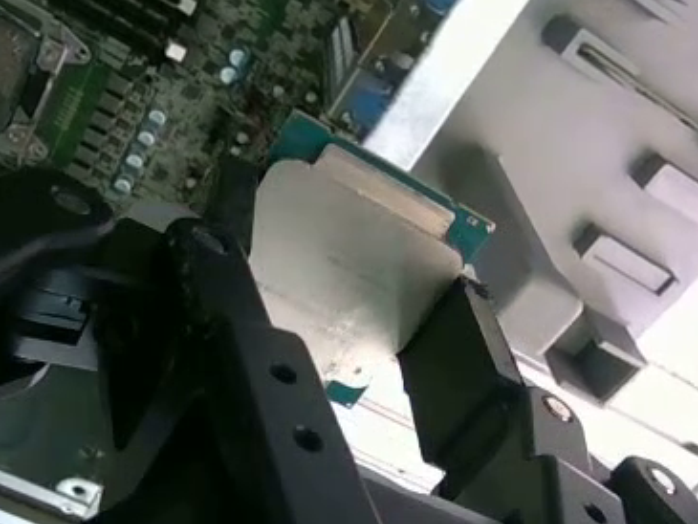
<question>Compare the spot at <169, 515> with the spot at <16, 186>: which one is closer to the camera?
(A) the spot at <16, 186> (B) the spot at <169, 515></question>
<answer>B</answer>
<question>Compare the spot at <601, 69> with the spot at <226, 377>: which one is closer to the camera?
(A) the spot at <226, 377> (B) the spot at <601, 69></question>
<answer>A</answer>
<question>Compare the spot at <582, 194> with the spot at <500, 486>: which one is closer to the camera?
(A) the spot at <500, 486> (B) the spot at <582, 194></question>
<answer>A</answer>
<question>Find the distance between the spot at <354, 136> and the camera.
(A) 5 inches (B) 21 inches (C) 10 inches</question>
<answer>C</answer>
